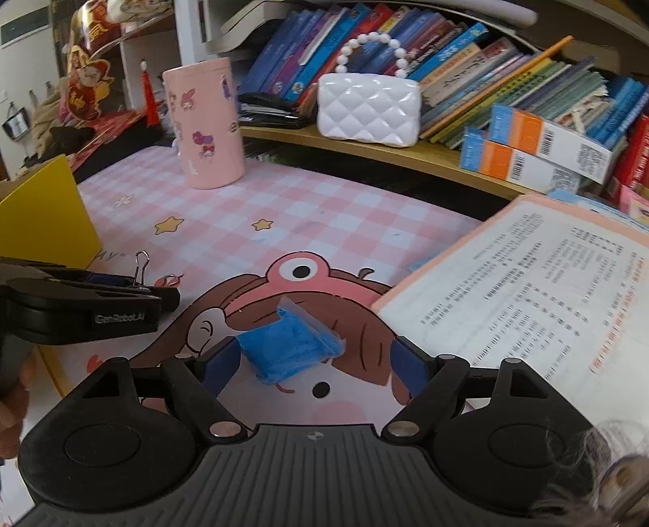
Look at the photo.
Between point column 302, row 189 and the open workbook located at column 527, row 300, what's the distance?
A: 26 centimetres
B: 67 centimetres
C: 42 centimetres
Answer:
A
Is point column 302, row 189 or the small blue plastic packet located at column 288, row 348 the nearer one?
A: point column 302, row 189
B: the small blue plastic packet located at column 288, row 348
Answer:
B
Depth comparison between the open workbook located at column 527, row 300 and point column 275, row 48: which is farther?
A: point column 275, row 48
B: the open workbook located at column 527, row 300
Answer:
A
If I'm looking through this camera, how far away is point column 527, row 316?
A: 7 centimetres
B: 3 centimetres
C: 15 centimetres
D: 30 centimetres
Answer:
C
